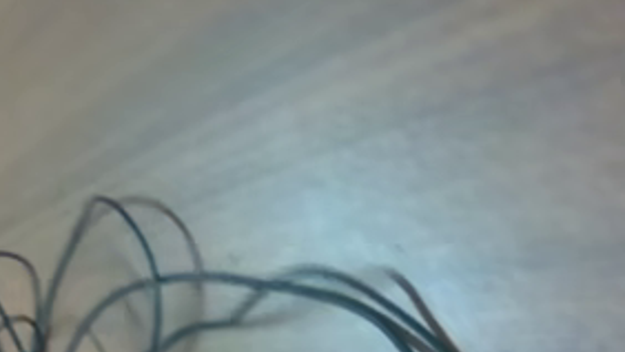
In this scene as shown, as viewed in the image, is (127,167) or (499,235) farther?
(127,167)

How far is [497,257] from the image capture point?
25.7cm

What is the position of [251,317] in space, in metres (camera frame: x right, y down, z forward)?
(-0.029, 0.066, 0.332)

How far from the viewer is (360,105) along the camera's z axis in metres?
0.305

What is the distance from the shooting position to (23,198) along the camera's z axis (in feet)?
1.664

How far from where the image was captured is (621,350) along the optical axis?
0.744 ft

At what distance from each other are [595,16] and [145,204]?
9.75 inches

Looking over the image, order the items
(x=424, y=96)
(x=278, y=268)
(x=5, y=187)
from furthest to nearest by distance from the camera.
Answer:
1. (x=5, y=187)
2. (x=278, y=268)
3. (x=424, y=96)

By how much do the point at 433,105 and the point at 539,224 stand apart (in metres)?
0.061

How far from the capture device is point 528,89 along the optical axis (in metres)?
0.258

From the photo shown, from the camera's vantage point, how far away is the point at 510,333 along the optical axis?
250mm

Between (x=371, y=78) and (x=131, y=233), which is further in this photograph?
(x=131, y=233)

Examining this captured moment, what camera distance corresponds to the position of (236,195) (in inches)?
13.77

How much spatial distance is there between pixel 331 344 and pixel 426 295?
0.162 feet

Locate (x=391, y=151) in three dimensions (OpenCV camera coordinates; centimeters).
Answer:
(2.9, -0.9, 29.2)

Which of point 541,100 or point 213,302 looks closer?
point 541,100

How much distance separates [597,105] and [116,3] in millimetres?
307

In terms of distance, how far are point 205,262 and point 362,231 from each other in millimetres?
99

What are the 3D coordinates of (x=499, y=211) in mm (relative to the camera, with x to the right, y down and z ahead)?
(62, 13, 259)

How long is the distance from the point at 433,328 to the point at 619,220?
0.073m

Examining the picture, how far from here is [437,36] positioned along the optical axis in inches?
11.22

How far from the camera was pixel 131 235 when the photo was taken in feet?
1.330

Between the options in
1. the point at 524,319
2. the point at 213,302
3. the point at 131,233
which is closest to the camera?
the point at 524,319
